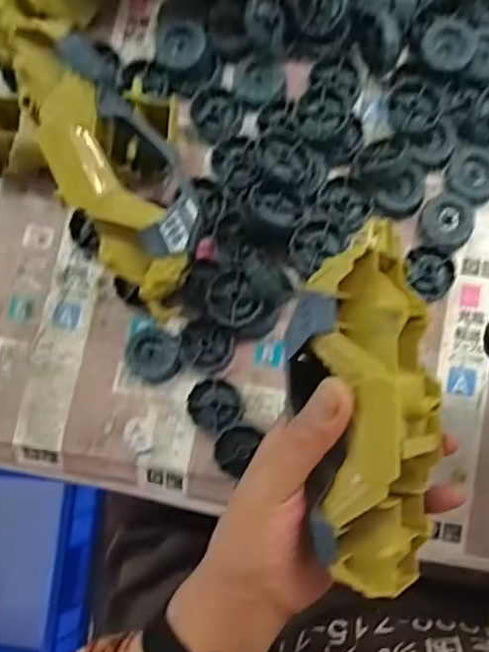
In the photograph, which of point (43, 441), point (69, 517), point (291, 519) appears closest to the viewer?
point (291, 519)

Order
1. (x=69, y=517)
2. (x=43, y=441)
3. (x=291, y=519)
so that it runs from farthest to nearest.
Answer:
(x=69, y=517) > (x=43, y=441) > (x=291, y=519)

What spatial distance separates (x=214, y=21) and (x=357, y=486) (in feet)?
1.248

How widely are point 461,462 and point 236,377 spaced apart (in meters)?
0.172

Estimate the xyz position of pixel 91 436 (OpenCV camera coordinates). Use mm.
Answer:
(-107, 86, 431)

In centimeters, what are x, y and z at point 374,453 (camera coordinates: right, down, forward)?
(6.0, 5.9, 24.0)

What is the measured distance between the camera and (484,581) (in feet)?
1.136

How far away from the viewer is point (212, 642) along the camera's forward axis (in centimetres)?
27.0

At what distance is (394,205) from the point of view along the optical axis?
39.5cm

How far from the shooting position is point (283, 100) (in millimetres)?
444

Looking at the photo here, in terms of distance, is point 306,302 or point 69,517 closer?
point 306,302

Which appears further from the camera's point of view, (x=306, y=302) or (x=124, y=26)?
(x=124, y=26)

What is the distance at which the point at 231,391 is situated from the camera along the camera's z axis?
400 millimetres

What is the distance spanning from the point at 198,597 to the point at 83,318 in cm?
24.2

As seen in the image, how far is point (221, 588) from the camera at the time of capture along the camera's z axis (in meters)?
0.268

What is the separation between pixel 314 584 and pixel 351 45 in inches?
14.86

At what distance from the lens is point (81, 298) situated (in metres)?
0.455

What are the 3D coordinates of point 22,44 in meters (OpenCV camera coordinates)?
(-0.119, -0.155, 0.385)

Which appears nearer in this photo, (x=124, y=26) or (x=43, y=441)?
(x=43, y=441)

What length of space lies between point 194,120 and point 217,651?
1.200 ft

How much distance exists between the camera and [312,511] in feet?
0.849

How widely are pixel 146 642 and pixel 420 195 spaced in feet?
1.093

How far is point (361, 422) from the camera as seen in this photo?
9.70 inches
